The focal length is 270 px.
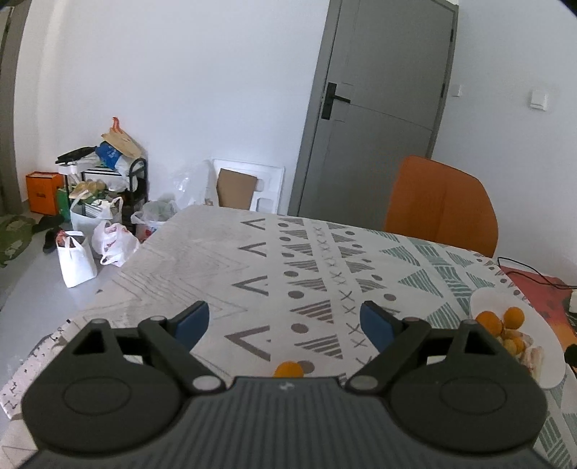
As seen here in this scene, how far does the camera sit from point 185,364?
0.066 m

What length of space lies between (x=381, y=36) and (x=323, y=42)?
14.95 inches

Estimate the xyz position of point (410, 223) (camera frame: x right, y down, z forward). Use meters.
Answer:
(0.359, -0.051, 0.717)

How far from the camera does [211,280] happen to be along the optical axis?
308 mm

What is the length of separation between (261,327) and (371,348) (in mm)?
119

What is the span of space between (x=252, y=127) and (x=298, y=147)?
0.311 metres

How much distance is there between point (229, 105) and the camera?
1.458 meters

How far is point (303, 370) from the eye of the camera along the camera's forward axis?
22.3 cm

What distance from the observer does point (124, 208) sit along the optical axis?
4.736 ft

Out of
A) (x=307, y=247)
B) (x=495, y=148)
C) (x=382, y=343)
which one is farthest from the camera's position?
(x=495, y=148)

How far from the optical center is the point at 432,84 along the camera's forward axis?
1.356 meters

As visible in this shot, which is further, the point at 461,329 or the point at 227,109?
the point at 227,109

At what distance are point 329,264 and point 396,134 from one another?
1.502 metres

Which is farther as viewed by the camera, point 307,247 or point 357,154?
point 357,154

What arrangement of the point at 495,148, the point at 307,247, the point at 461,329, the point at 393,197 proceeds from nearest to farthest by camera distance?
1. the point at 461,329
2. the point at 307,247
3. the point at 393,197
4. the point at 495,148

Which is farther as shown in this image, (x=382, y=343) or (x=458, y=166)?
(x=458, y=166)

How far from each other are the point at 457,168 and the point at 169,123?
5.890 feet

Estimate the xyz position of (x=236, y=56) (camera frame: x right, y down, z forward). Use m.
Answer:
(-0.299, -1.102, 1.307)

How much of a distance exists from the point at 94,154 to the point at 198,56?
0.938m

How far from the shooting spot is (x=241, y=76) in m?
1.372

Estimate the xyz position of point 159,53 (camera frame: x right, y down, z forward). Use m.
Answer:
(-0.804, -1.190, 1.252)

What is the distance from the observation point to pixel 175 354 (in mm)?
70

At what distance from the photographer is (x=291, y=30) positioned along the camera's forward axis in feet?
4.041
